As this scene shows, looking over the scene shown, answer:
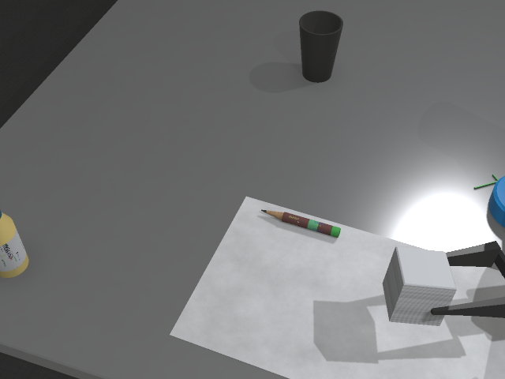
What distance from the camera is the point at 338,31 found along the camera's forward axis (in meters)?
1.103

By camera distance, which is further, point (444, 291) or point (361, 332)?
point (361, 332)

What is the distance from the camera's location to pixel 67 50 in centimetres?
243.4

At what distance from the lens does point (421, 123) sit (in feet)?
3.617

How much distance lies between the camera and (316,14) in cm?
114.7

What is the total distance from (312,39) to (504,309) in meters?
0.610

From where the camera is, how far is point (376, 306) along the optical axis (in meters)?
0.851

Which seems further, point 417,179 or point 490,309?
point 417,179

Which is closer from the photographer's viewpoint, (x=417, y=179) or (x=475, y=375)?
(x=475, y=375)

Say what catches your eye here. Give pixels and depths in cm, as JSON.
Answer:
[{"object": "marker", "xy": [305, 223], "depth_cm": 93.3}, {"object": "cup", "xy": [319, 44], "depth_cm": 111.0}]

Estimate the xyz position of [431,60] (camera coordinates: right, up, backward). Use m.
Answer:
(0.339, 0.245, -1.227)

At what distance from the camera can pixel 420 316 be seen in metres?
0.656

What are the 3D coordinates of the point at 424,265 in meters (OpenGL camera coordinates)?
(0.172, -0.076, -0.649)

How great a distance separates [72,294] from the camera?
86.6 centimetres

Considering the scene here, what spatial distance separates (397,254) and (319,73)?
1.887 ft

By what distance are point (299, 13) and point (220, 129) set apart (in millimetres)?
391

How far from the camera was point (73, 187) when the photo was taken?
1002 mm

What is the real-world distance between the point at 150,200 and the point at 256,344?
0.959ft
